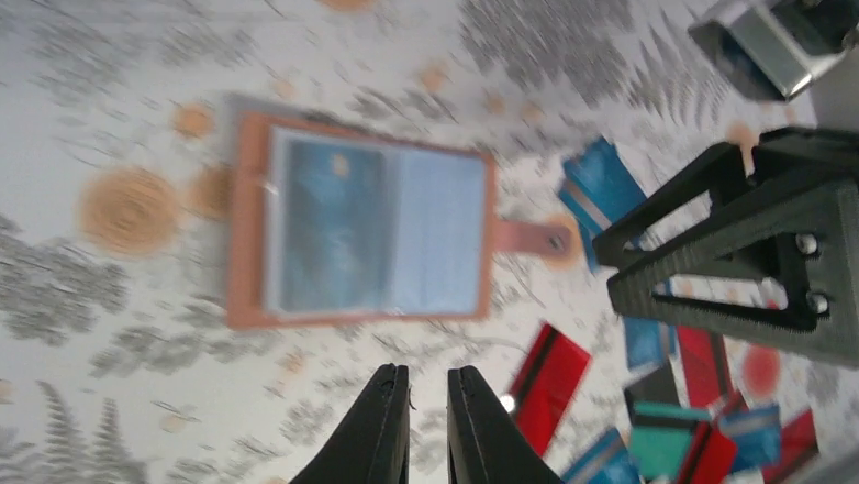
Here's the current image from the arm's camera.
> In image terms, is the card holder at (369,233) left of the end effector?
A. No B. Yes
B.
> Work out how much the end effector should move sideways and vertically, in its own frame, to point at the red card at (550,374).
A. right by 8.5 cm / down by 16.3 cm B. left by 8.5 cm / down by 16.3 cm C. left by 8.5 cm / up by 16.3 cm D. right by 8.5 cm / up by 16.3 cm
A.
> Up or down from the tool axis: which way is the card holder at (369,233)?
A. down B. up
A.
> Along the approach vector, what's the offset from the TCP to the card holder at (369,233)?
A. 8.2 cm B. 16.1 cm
B.
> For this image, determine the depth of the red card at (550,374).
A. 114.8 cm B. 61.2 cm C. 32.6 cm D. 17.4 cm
C.
